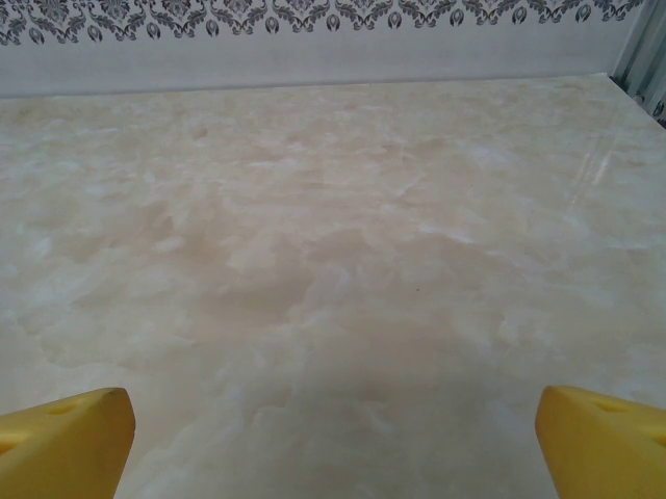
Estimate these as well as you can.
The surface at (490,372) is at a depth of 18.3 centimeters.
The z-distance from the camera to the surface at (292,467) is 15.9 centimeters.
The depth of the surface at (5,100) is 40.0 centimeters.
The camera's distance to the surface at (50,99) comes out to 39.9 centimeters.
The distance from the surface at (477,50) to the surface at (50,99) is 42.9 centimeters.
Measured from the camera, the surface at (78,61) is 42.3 centimeters away.
